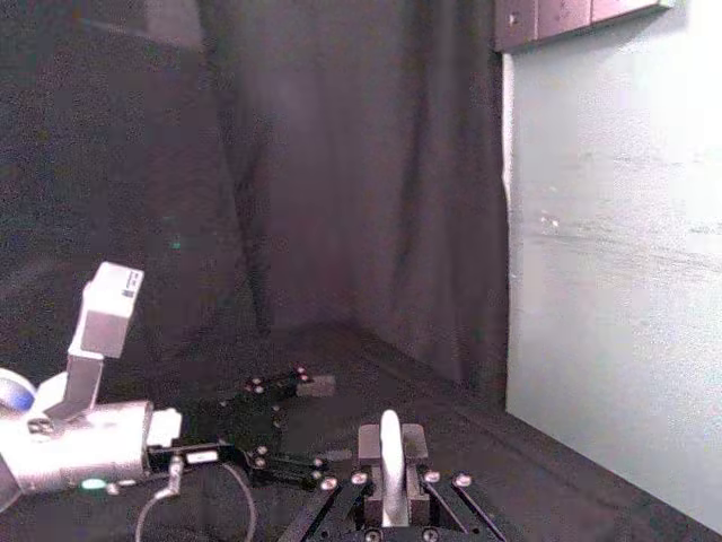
Along the viewing direction, how far away is the spoon handle at (389, 456), in inches?
=> 5.7 in.
How distant is the spoon handle at (389, 456) from point (298, 434), in inches?
=> 16.8 in.
Could you estimate how far point (51, 455) is from the camera, in inches?
=> 11.7 in.
How far does the camera sit from point (265, 456), in inches?
=> 13.0 in.
Which is farther out, point (298, 434) or point (419, 472)?
=> Point (298, 434).
Give me the depth of point (273, 492). (Unit: inches)
=> 17.4 in.
